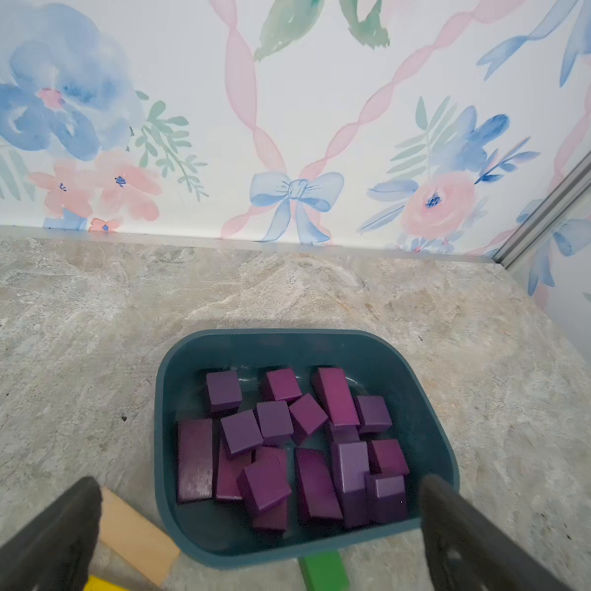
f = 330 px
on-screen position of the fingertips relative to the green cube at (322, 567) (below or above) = above
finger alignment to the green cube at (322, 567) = 5 centimetres to the right; 19 centimetres down
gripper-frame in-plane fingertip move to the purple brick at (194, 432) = 6 centimetres to the left; 13 centimetres down
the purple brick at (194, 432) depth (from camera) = 28 centimetres
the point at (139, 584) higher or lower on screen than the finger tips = lower
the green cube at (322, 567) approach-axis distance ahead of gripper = 7 centimetres
